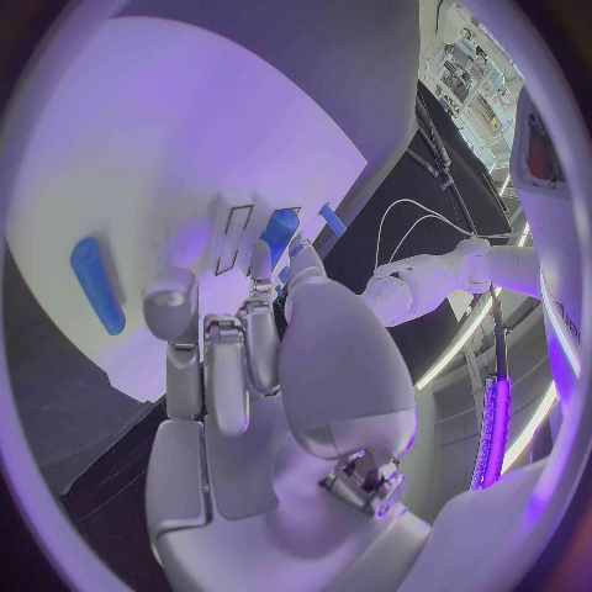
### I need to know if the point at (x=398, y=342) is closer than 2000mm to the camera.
yes

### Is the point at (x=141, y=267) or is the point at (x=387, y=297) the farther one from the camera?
I think the point at (x=387, y=297).

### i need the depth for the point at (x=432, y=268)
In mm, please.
284mm from the camera.

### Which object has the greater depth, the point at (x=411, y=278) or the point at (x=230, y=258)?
Probably the point at (x=411, y=278).

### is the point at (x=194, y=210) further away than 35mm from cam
yes

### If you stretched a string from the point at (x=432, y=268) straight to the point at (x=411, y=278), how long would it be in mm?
Roughly 63mm in a straight line.

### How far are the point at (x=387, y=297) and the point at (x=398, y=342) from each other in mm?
Roughly 821mm in a straight line.

